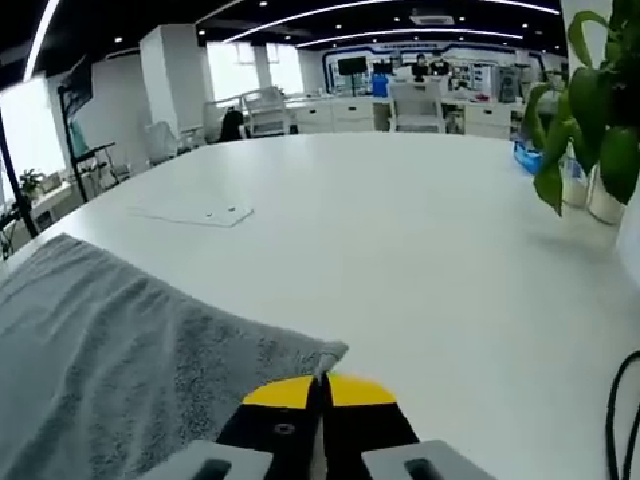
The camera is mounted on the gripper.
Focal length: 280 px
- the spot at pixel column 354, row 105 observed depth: 2.35 m
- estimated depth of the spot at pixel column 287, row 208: 0.36 m
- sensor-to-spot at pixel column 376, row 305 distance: 0.20 m
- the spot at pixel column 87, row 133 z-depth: 3.20 m
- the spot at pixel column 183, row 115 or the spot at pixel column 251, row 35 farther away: the spot at pixel column 251, row 35
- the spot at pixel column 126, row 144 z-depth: 3.87 m
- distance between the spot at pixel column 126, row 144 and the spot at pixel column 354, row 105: 3.98 m
